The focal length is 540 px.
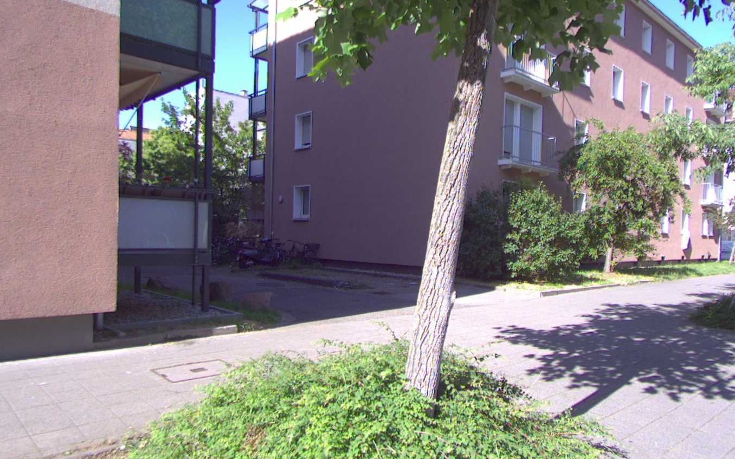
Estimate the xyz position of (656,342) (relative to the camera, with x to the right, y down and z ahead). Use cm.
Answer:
(415, 156, 776)

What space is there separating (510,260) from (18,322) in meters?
12.2

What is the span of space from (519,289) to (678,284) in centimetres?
658

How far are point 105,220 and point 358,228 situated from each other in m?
13.2

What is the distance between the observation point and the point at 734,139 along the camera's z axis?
9.62 m

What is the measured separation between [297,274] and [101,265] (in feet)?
37.2

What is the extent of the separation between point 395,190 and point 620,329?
9.92m

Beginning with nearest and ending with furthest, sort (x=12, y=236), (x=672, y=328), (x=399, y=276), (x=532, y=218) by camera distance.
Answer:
1. (x=12, y=236)
2. (x=672, y=328)
3. (x=532, y=218)
4. (x=399, y=276)

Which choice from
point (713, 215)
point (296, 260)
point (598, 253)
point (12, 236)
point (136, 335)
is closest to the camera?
point (12, 236)

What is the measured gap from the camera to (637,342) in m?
7.76

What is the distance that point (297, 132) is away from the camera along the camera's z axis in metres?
21.9

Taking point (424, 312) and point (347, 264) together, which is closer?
point (424, 312)

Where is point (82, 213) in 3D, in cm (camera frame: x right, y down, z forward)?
(-313, -16, 587)

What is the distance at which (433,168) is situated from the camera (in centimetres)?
1660

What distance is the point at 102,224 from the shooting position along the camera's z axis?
6021mm

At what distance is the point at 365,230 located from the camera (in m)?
18.8

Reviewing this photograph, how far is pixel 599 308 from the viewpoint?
1114 centimetres

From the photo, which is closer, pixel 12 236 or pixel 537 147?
pixel 12 236

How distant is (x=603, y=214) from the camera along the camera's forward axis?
751 inches

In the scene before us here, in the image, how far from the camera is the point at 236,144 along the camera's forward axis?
3110 cm

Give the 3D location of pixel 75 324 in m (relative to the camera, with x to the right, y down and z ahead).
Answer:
(-3.29, 1.03, 5.98)

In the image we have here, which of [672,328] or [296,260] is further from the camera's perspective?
[296,260]

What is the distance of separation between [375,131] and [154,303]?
1118cm
